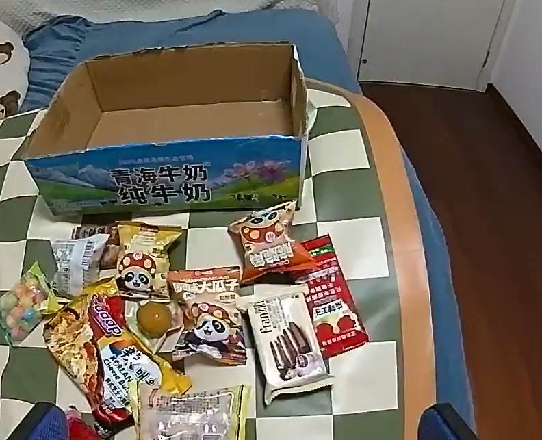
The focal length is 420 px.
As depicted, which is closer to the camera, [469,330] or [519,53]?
[469,330]

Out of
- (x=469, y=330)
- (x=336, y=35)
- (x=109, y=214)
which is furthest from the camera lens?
(x=336, y=35)

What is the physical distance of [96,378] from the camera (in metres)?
0.35

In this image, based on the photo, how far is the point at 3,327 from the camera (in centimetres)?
37.5

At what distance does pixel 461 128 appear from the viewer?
6.251ft

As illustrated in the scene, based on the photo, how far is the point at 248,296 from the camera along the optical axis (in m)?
0.41

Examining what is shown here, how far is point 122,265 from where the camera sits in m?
0.42

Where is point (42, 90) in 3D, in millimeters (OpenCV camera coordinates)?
(-755, -465, 1239)

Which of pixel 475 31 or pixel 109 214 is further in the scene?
pixel 475 31

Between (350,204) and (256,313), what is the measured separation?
0.540 ft

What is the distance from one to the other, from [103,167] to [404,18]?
1824mm

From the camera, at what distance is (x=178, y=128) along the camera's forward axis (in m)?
0.54

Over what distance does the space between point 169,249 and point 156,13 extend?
1.47 m

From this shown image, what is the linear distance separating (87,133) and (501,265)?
4.733ft

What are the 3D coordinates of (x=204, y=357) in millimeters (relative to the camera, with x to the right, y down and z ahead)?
(-61, 128, 376)

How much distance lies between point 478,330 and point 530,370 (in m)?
0.24

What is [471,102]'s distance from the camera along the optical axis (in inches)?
81.99

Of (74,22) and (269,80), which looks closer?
(269,80)

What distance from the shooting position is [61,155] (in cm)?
38.7

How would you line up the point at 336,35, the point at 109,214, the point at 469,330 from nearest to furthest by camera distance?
the point at 109,214, the point at 469,330, the point at 336,35

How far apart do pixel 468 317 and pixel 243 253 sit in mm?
1111

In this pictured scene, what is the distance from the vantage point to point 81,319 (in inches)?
15.26

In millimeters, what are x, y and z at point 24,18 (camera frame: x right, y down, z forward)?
(-1020, -913, 1443)
